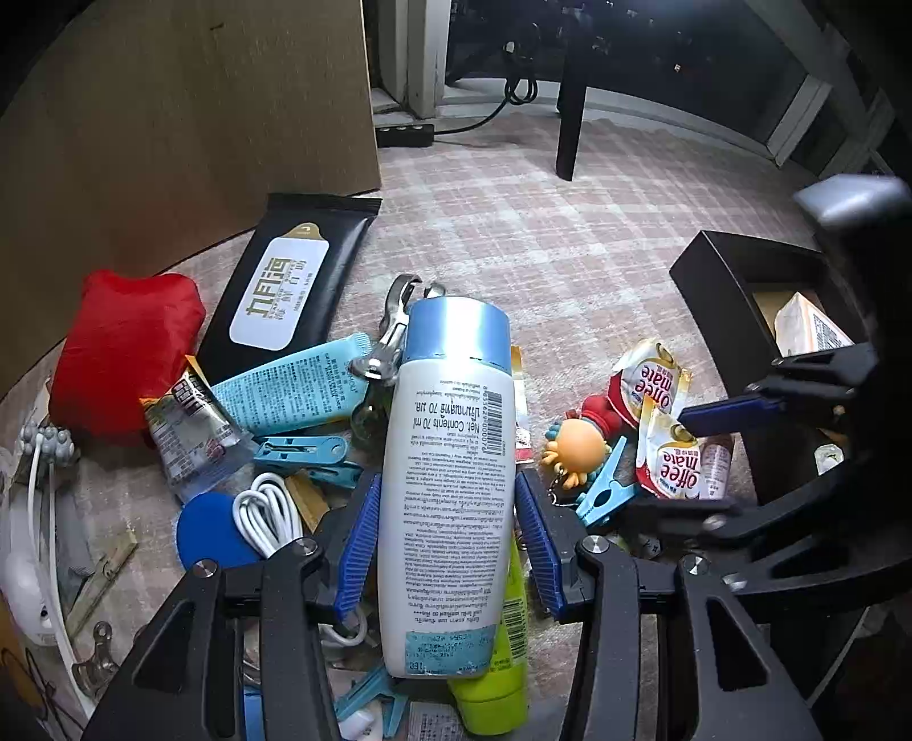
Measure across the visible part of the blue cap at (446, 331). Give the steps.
Actual size ~ 3.6 cm
Edges: (407, 328), (509, 338)
Size in pixels = sqrt((509 - 407)**2 + (338 - 328)**2) = 102 px
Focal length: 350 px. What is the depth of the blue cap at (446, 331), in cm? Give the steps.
Distance = focal length * actual size / size in pixels = 350 * 3.6 / 102 = 12.4 cm
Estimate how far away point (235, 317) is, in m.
0.150
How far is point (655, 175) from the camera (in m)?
0.254
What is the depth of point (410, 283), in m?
0.156
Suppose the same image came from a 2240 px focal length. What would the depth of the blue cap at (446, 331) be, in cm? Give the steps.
Distance = focal length * actual size / size in pixels = 2240 * 3.6 / 102 = 79.1 cm
